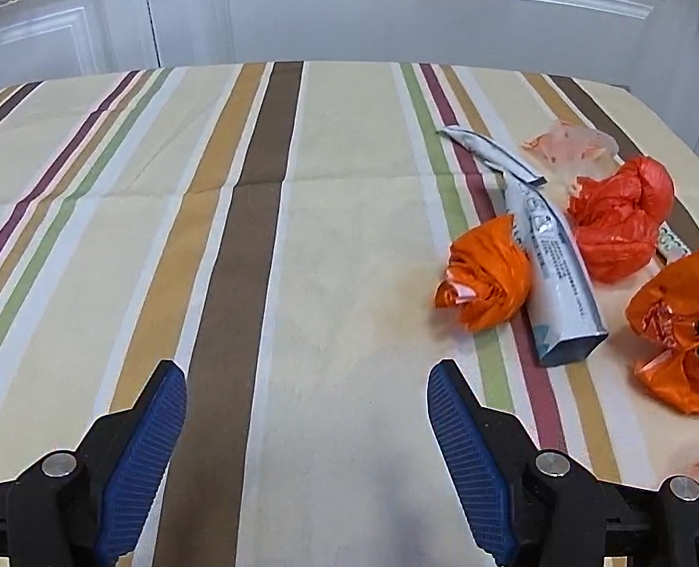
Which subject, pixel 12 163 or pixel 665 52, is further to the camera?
pixel 665 52

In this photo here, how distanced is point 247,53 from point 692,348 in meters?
0.552

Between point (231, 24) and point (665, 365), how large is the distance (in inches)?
21.70

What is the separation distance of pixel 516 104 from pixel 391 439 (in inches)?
12.84

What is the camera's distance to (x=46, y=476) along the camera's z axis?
0.067 metres

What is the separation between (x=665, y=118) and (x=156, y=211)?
804 mm

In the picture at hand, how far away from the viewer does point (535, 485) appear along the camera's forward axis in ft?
0.248

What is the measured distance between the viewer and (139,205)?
28.2cm

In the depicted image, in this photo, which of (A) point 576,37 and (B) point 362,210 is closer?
(B) point 362,210

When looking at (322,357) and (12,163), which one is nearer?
(322,357)

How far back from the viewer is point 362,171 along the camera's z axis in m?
0.306

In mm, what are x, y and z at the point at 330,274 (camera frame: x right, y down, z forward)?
(-9, -5, 243)

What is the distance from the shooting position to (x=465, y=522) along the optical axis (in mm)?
157

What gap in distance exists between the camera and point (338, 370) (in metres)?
0.204

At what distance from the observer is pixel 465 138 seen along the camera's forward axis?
0.327 m

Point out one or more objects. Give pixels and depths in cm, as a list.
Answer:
- red plastic bag (619, 214): 22.9 cm
- white-blue carton (560, 278): 20.7 cm
- striped tablecloth (72, 254): 24.9 cm

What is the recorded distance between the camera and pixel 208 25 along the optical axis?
50.0cm

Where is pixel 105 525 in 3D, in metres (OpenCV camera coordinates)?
(-0.039, 0.041, 0.064)
